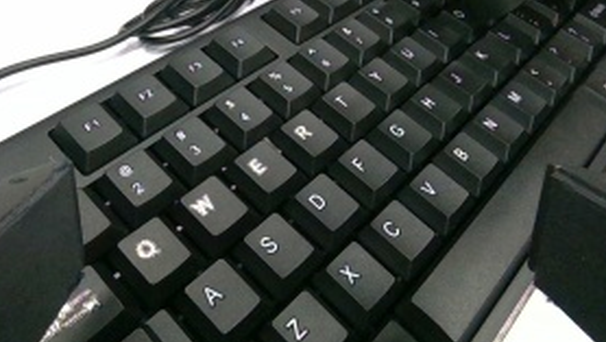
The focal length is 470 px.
Who is nearer to the camera, the spot at (42, 218) or the spot at (308, 175)?
Answer: Should be the spot at (42, 218).
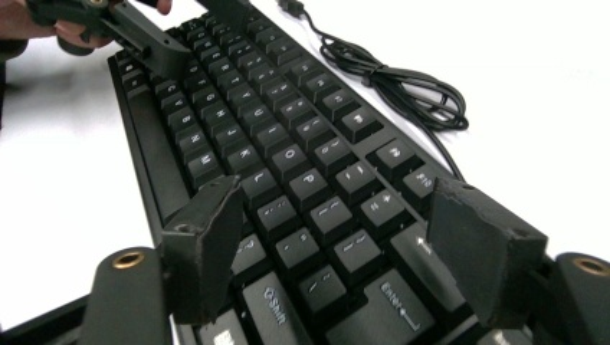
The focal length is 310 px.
Who is nearer to the camera, the spot at (425, 107) or the spot at (554, 161)?
Answer: Should be the spot at (554, 161).
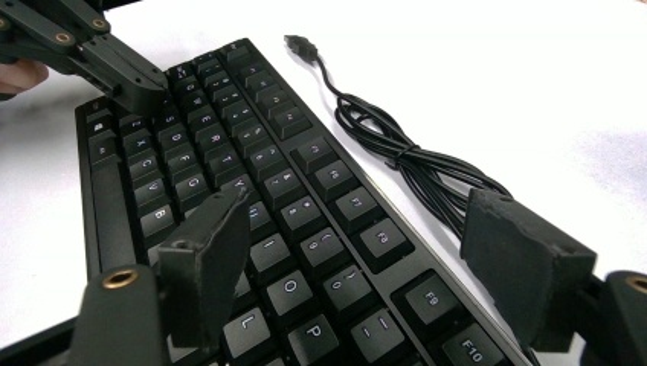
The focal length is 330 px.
Who is nearer to the camera, the spot at (189, 35) or the spot at (209, 150)?
Answer: Should be the spot at (209, 150).
